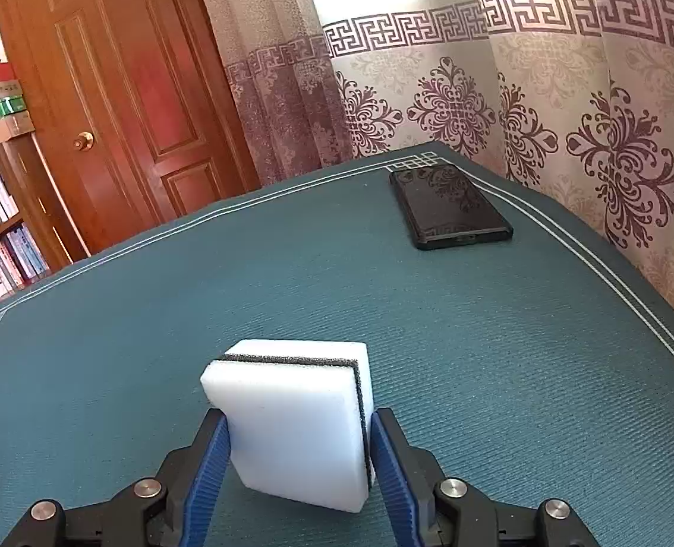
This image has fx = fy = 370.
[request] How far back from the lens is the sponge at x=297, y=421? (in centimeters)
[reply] 9.8
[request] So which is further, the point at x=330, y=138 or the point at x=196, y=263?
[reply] point at x=330, y=138
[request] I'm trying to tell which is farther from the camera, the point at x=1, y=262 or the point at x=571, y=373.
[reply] point at x=1, y=262
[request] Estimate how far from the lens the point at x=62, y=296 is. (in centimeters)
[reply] 35.3
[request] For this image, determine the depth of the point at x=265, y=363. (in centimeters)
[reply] 10.4
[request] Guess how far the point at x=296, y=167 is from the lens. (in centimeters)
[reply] 69.7
